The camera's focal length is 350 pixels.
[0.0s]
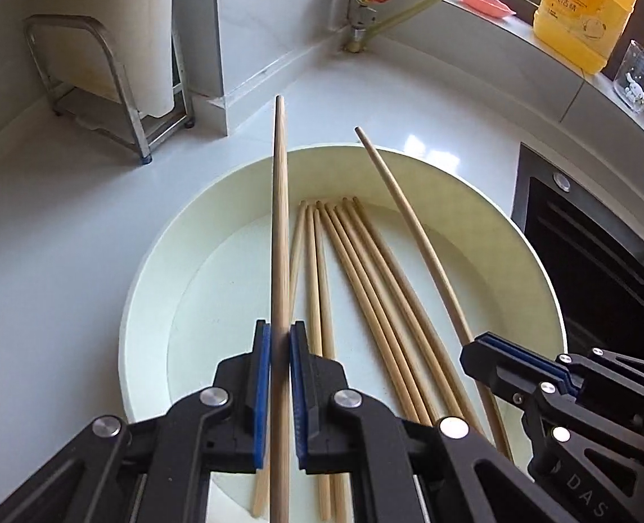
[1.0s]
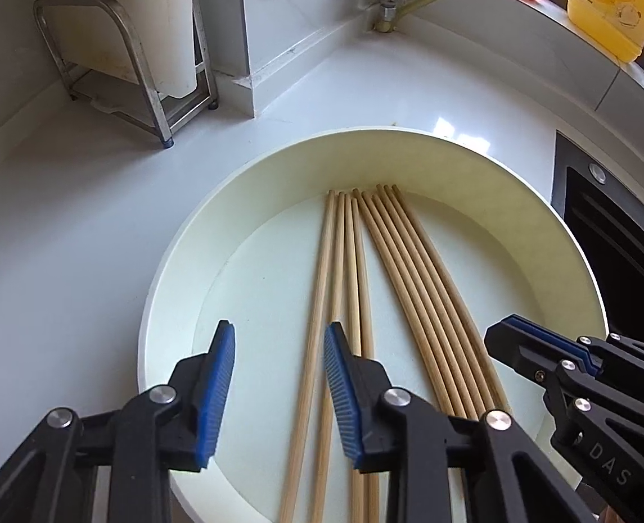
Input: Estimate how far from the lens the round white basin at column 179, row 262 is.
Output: Maybe 17.9 cm.
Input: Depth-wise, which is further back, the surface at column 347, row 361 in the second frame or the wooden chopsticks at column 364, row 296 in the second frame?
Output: The wooden chopsticks at column 364, row 296 in the second frame is the farther one.
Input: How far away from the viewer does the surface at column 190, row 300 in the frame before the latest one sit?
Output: 23.5 cm or so.
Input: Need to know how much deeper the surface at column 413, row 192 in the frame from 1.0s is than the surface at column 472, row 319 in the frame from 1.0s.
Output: Looks like 4.5 cm.
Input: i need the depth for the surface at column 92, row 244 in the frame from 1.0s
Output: Somewhere near 25.5 cm.
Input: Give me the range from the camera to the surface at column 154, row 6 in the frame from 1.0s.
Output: It's 17.4 cm away.
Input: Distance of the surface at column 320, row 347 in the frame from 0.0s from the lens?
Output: The surface at column 320, row 347 in the frame from 0.0s sits about 22.9 cm away.
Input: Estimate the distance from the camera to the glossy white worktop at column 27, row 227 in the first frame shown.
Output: Looks like 26.4 cm.
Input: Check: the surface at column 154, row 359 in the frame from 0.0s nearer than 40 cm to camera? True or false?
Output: true
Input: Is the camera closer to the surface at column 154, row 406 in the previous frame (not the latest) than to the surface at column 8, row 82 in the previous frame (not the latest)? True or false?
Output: true
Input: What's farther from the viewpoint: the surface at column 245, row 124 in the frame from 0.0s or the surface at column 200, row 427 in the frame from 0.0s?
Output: The surface at column 245, row 124 in the frame from 0.0s is further away.
